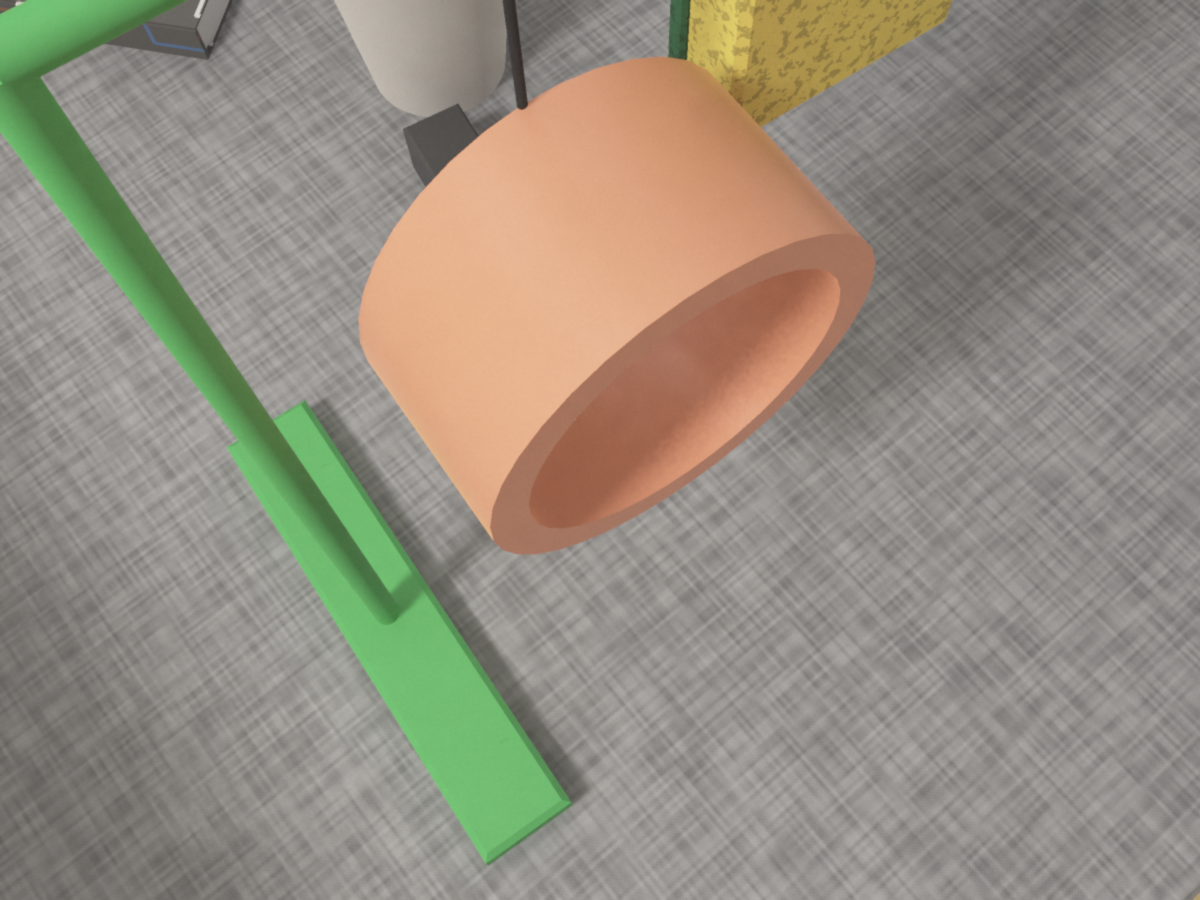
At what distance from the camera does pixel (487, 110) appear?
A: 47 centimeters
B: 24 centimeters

A: 47 centimeters

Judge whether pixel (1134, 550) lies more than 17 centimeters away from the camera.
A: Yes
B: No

A: Yes

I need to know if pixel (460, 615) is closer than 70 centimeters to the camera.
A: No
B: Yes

B: Yes

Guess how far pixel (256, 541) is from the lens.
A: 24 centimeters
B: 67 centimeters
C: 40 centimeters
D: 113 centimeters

C: 40 centimeters

